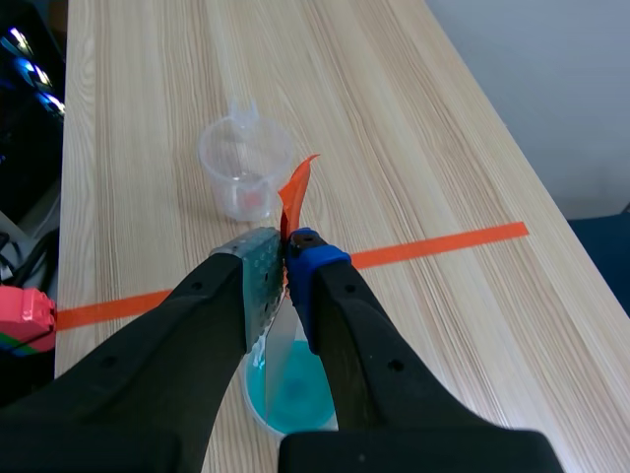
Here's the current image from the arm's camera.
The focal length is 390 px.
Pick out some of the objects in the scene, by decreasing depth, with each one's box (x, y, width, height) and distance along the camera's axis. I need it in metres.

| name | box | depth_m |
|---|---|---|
| clear plastic cup | [198, 101, 95, 121] | 0.481 |
| orange tape strip | [57, 222, 472, 108] | 0.366 |
| clear plastic cup | [242, 322, 96, 117] | 0.352 |
| pink plastic object | [0, 286, 56, 70] | 0.335 |

